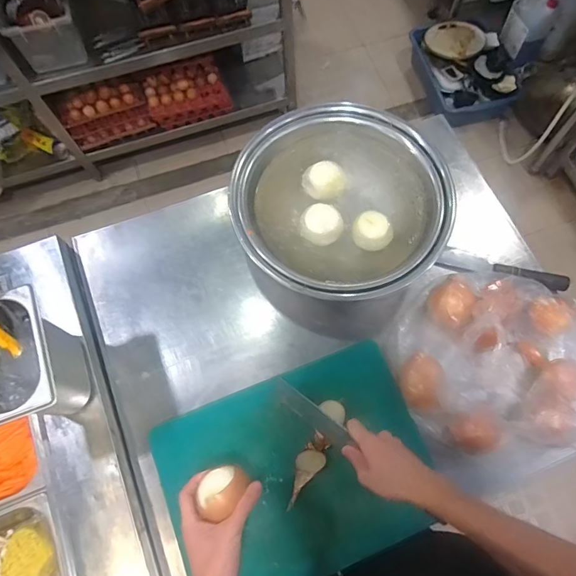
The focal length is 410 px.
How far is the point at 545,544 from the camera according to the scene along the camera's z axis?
36.3 centimetres

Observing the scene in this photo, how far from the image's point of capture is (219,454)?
0.617 metres

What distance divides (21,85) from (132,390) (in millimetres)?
1201

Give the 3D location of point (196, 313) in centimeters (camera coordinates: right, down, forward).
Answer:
(-16.1, 4.8, 73.9)

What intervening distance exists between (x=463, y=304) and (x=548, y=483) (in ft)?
3.518

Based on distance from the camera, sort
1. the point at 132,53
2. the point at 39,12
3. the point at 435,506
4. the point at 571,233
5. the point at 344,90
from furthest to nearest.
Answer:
1. the point at 344,90
2. the point at 571,233
3. the point at 132,53
4. the point at 39,12
5. the point at 435,506

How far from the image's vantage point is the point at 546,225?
5.580ft

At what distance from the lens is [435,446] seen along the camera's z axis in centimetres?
60.7

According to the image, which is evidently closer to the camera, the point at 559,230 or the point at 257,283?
the point at 257,283

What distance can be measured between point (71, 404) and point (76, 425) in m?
0.042

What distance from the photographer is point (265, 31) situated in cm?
147.8

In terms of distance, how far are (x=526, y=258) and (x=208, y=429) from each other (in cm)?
65.0

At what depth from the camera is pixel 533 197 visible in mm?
1708

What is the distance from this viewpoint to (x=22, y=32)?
4.180 ft

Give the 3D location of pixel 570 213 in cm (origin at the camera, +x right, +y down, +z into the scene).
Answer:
(115.8, -30.3, 161.5)

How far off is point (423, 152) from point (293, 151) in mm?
233

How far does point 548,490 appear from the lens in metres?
1.265

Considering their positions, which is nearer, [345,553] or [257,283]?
[345,553]

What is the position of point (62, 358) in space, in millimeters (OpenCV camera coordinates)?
(-341, 110, 638)

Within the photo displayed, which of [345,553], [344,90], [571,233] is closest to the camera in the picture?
[345,553]

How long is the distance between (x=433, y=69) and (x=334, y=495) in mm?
1870

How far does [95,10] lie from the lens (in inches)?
52.92

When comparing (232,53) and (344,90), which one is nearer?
(232,53)
